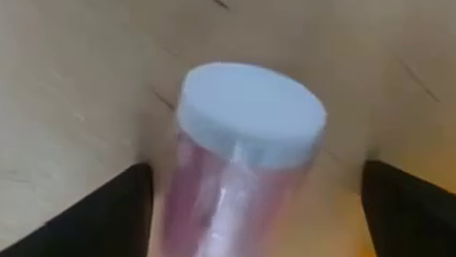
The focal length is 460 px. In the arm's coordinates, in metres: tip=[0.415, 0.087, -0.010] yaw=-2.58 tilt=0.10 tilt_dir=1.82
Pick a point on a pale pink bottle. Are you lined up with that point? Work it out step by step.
Pale pink bottle: at (228, 213)
Spot straight below the gripper: (264, 187)
Offset right in the image ≈ -0.009 m
Offset up in the image ≈ -0.001 m
Image right, in the arm's axes = (cos(yaw), sin(yaw)) = (cos(-2.58), sin(-2.58)) = (-0.846, -0.533)
Image up, in the arm's axes = (-sin(yaw), cos(yaw)) = (0.533, -0.846)
Move = offset right × image right + offset up × image up = -0.009 × (-0.846, -0.533) + (-0.001) × (0.533, -0.846) = (0.007, 0.006) m
Target = tip + move = (0.415, 0.087) + (0.007, 0.006) = (0.422, 0.093) m
Length of the move = √(0.007² + 0.006²) = 0.009 m
Lined up (within 0.02 m)? 0.009 < 0.02, so yes
